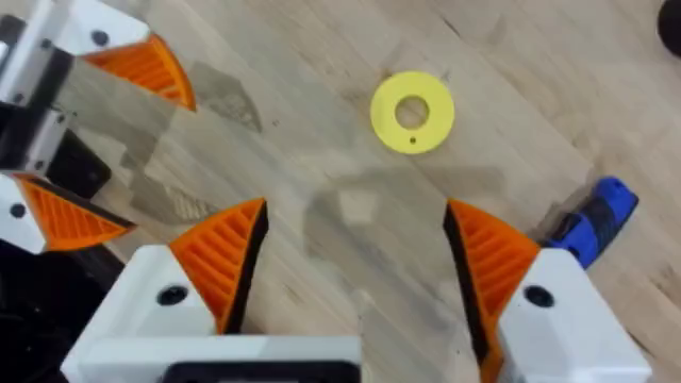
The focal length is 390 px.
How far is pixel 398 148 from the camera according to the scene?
0.418 metres

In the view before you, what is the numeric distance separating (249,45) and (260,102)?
0.210 ft

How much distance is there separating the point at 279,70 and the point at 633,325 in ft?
1.615

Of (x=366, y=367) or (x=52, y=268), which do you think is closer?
(x=366, y=367)

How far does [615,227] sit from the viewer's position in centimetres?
39.8

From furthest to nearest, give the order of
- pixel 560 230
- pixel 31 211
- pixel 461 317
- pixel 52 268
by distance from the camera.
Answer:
1. pixel 52 268
2. pixel 461 317
3. pixel 560 230
4. pixel 31 211

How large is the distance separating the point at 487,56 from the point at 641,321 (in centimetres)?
34.6

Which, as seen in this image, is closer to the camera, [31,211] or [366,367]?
[31,211]

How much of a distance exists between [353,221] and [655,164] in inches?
13.33

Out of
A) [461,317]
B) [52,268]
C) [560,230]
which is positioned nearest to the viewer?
[560,230]

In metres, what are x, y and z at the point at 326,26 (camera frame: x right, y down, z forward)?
(-0.021, -0.175, 0.427)

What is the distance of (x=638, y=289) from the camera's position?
43.7cm

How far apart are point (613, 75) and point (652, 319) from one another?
0.279 m

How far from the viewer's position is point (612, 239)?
1.325 ft

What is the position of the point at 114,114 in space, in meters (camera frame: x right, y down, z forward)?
(-0.262, -0.081, 0.441)

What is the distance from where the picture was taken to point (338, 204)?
0.440 metres

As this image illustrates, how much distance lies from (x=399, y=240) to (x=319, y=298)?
11.4cm

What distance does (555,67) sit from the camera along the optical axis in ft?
1.388

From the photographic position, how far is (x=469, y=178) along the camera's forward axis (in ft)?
1.424

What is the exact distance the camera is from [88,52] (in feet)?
0.848

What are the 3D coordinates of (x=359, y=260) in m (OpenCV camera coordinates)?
(0.016, 0.086, 0.444)

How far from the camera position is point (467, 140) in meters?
0.431

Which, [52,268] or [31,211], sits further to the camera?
[52,268]
